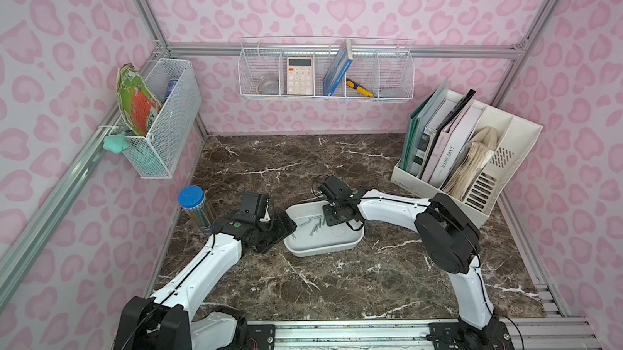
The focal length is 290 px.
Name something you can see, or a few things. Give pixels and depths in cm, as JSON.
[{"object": "aluminium base rail", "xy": [296, 342], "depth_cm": 76.2}, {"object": "green red snack bag", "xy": [137, 101], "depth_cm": 76.9}, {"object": "clear tape roll", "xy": [265, 87], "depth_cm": 95.9}, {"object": "beige paper stack", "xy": [468, 163], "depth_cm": 89.2}, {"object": "black binder", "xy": [439, 113], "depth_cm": 94.0}, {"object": "yellow utility knife", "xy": [361, 89], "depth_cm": 99.4}]
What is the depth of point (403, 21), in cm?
92.3
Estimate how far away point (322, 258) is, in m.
0.892
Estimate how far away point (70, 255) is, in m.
0.641
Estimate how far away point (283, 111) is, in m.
1.192
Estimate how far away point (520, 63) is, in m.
0.991
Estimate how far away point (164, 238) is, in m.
0.985
